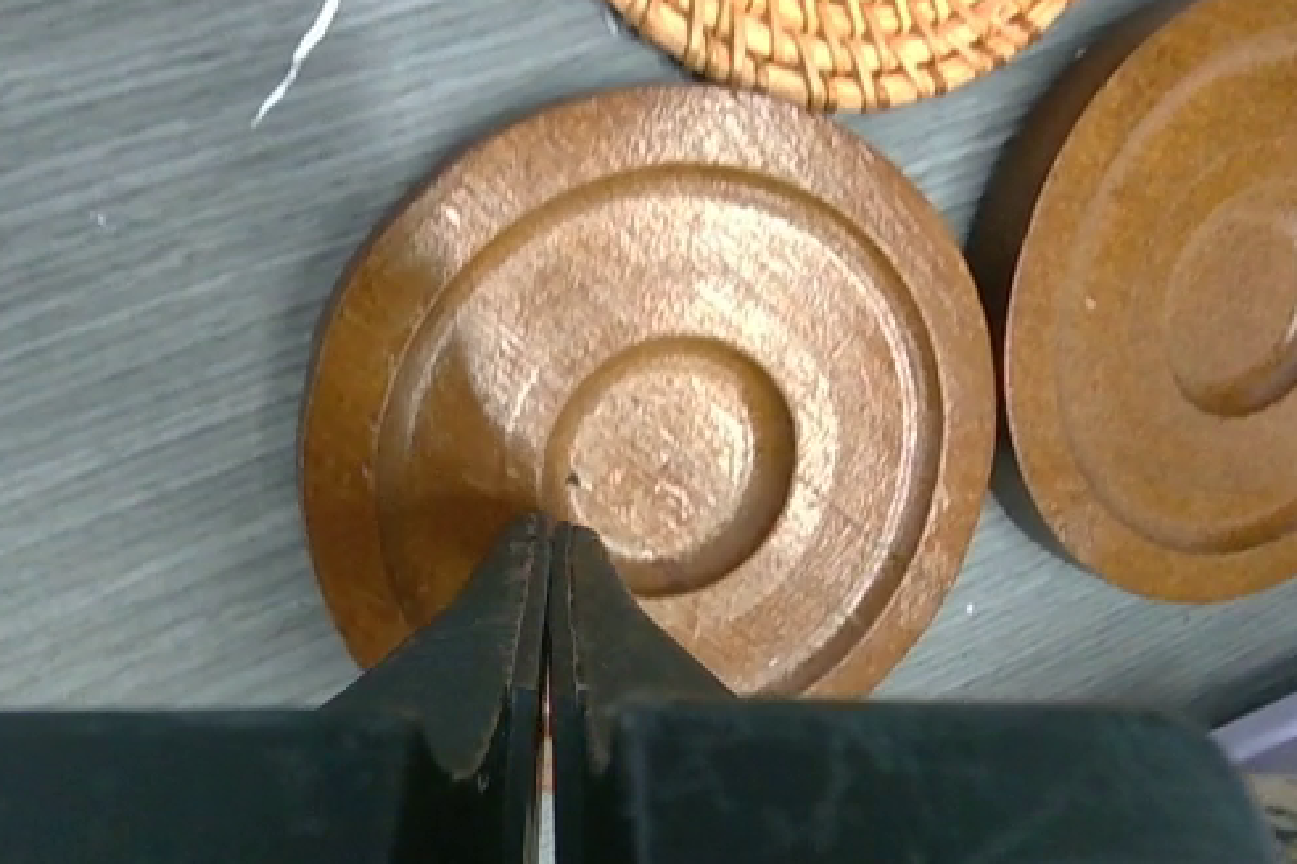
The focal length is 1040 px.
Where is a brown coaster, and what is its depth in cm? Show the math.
Location: (1200, 210)
Endpoints: (1188, 9), (1188, 598)
Size in pixels = 598 − 9 = 589 px
Real size ≈ 10.1 cm
Distance = focal length × real size ÷ size in pixels = 1040 × 10.1 ÷ 589 = 17.8 cm
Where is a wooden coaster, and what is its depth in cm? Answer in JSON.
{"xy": [672, 321], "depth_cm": 14.9}
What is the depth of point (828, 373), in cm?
15.7
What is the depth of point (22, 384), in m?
0.135
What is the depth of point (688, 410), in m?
0.157
